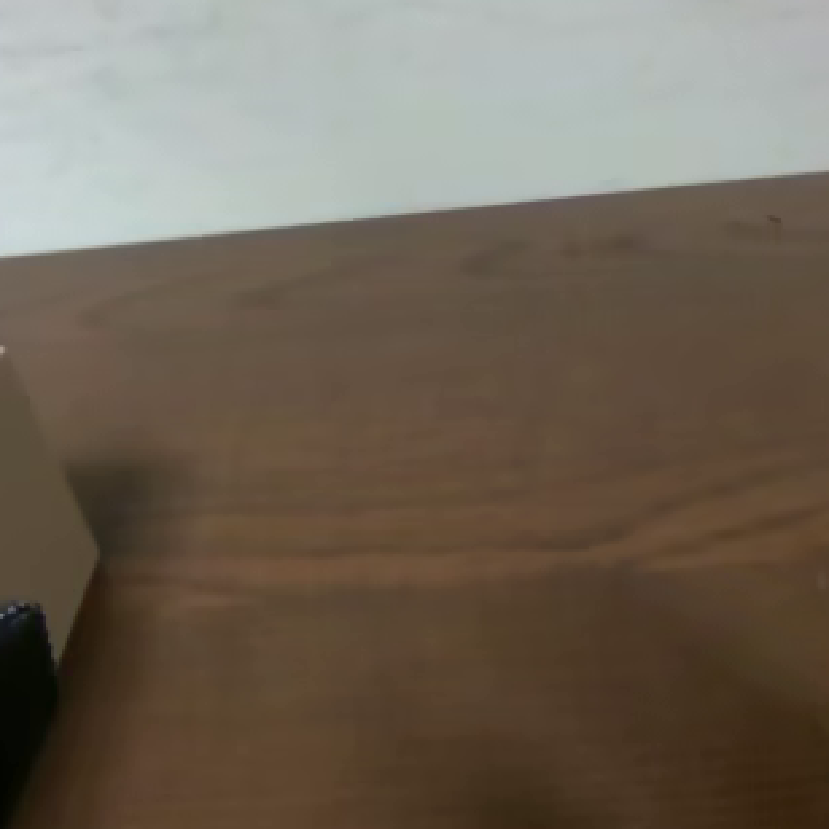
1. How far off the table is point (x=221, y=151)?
5.9 cm
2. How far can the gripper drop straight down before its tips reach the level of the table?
16.7 cm
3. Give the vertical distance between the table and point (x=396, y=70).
9.8 cm
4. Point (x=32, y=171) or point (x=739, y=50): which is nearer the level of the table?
point (x=32, y=171)
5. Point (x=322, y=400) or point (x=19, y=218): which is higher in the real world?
point (x=19, y=218)
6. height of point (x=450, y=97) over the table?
7.7 cm
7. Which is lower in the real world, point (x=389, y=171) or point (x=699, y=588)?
point (x=699, y=588)
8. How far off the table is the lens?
24.7 cm
